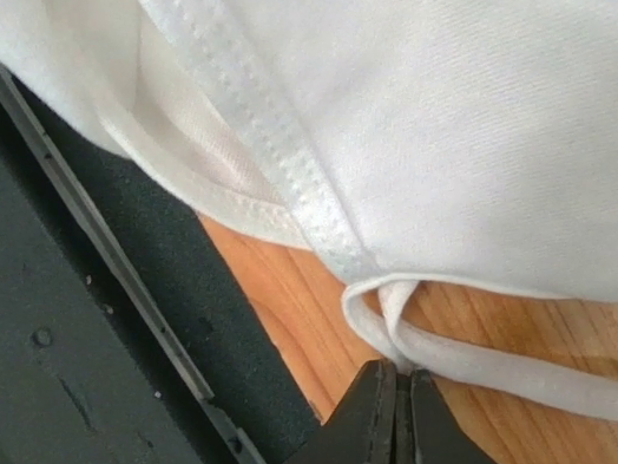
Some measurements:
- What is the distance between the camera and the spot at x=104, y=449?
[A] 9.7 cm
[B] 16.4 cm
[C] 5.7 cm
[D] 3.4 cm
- [B]
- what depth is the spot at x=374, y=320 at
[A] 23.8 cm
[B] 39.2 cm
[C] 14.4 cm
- [C]
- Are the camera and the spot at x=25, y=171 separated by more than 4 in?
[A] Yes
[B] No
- [A]
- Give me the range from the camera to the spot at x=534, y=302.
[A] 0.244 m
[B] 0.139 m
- [B]
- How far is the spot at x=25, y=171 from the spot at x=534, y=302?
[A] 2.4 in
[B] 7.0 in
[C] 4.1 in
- [C]
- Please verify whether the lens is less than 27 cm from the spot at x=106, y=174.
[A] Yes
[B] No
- [A]
